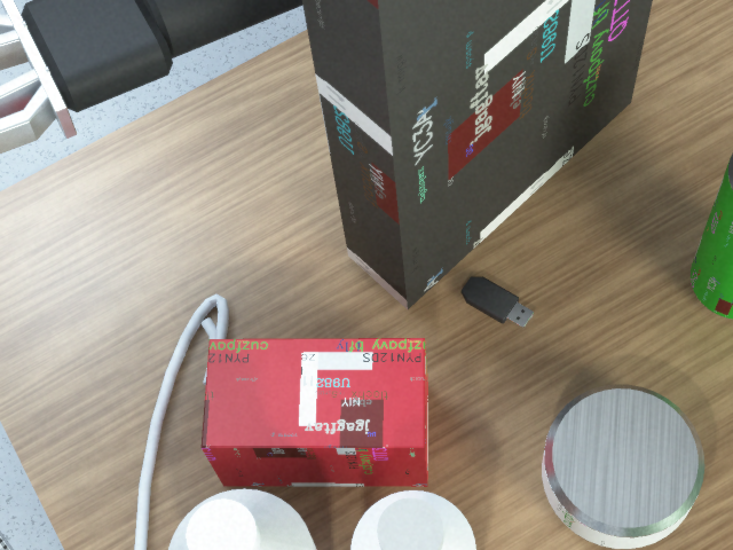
What is the distance between the camera and point (408, 543)? Report lengths in meters.
Answer:
0.602
Check whether the distance from the camera to the can at (622, 466) is below 1 metre. True or false?
Answer:
true
Tell me whether the box at (317, 411) is closer to the camera than point (538, 181). True or false?
Answer:
true
does point (302, 72) sit closer to the lens than point (622, 449) does
True or false?
Answer:
false
The can at (622, 466) to the plug at (496, 301), how far? Report lengths in meters.
Answer:
0.129
The plug at (496, 301) is how far from the camera? Report lengths in meters.
Answer:
0.787
